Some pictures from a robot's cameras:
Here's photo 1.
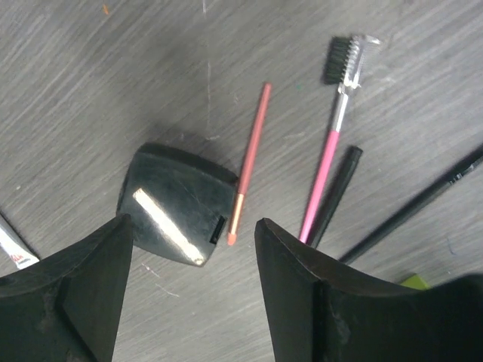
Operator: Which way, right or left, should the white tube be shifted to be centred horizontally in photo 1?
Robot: right
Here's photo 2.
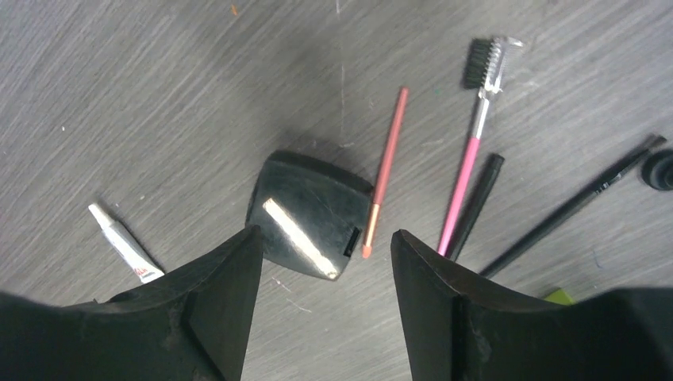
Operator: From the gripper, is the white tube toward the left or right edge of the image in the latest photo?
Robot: left
